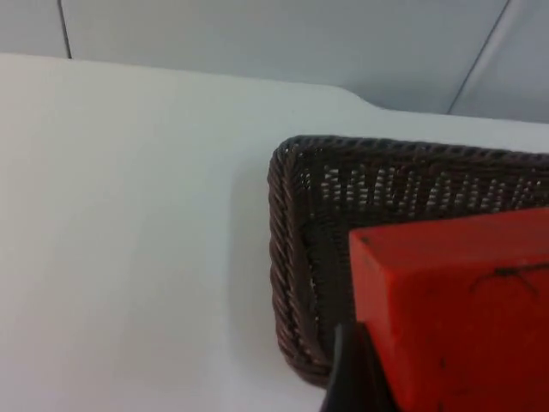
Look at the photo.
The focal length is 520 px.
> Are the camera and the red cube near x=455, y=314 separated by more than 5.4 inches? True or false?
False.
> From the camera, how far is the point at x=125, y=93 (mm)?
Approximately 493 millimeters.
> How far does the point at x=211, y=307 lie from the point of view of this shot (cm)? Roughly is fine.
Approximately 38 centimeters.
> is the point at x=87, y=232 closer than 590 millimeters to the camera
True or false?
True.
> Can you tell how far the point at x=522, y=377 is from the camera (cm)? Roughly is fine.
Approximately 8 centimeters.
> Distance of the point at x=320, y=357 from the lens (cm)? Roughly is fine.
Approximately 29 centimeters.
